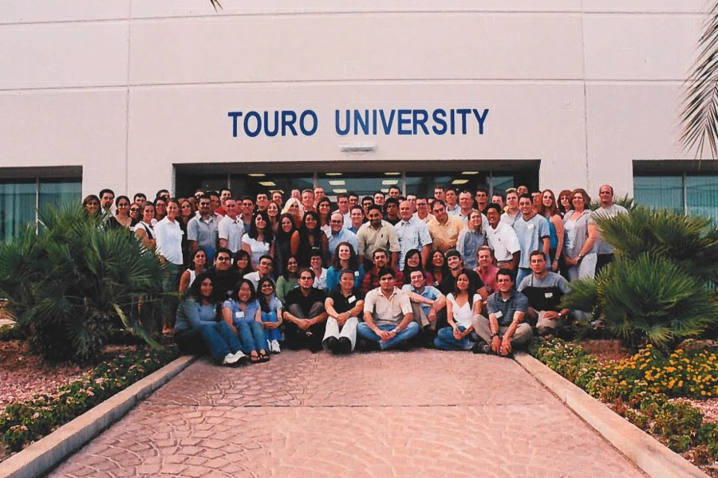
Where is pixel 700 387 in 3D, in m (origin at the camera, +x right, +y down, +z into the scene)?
(3.21, 1.40, 5.67)

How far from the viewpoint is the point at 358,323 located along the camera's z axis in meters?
7.82

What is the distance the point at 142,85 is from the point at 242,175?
9.11 feet

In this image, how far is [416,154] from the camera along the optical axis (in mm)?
12445

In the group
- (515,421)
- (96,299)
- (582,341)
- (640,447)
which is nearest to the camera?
(640,447)

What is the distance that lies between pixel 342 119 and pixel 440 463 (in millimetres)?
9230

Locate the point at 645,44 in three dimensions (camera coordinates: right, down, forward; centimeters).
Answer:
(598, -407, 1257)

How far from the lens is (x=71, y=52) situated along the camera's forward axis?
12.9 meters

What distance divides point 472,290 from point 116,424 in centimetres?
468

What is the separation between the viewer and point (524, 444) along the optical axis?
14.8 ft

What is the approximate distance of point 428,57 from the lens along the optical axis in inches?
491

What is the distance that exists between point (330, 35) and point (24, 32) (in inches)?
264

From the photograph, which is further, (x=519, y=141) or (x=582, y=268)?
(x=519, y=141)

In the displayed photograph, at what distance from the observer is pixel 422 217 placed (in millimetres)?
9500

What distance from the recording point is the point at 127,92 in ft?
41.5

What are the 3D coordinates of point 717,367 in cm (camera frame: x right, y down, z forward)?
(355, 128, 597)

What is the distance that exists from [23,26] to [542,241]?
11847 mm

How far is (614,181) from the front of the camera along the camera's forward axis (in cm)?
1234

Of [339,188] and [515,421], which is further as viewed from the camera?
[339,188]

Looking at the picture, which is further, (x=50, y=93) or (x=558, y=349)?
(x=50, y=93)

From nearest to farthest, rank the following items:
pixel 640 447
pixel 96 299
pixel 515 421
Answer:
pixel 640 447, pixel 515 421, pixel 96 299

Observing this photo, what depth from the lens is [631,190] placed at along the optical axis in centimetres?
1234

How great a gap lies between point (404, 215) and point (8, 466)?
6145 millimetres
